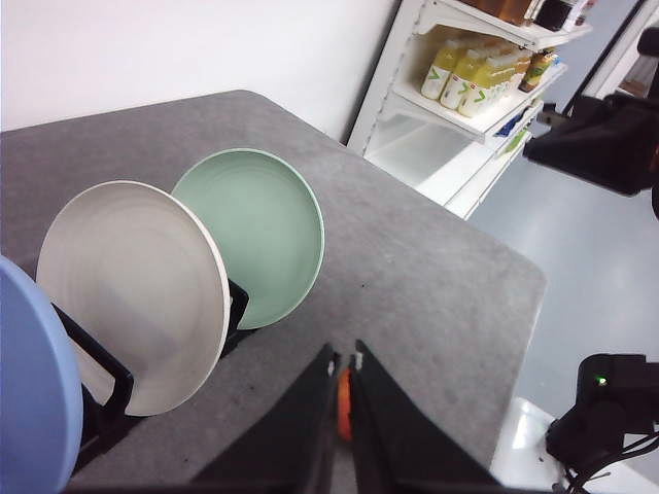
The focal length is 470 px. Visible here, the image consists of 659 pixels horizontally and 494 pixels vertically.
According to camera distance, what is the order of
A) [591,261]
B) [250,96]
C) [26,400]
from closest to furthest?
[26,400] < [250,96] < [591,261]

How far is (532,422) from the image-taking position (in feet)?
1.99

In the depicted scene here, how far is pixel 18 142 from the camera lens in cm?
66.8

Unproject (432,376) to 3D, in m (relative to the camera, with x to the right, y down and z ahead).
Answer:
(0.117, 0.169, 0.608)

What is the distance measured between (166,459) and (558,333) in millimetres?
2019

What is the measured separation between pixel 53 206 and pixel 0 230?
0.227ft

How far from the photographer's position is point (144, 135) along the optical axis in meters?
0.80

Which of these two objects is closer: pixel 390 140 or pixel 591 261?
pixel 390 140

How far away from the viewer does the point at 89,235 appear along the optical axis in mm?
439

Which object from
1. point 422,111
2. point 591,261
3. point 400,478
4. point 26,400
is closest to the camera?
point 400,478

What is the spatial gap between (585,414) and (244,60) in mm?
961

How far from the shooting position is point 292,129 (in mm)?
1038

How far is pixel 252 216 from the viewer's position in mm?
543

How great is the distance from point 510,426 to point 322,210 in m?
0.44

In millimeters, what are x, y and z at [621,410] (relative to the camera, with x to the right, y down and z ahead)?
(298, 176, 502)

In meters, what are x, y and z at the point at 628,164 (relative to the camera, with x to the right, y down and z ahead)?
(0.208, -0.060, 0.342)

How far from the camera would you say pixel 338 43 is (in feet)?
4.51

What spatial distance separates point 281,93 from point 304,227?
865 millimetres

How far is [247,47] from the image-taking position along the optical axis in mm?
1061

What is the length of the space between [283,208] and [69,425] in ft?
1.02

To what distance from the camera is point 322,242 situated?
1.630 feet

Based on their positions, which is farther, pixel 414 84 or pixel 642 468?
pixel 414 84

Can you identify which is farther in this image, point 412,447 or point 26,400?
point 26,400
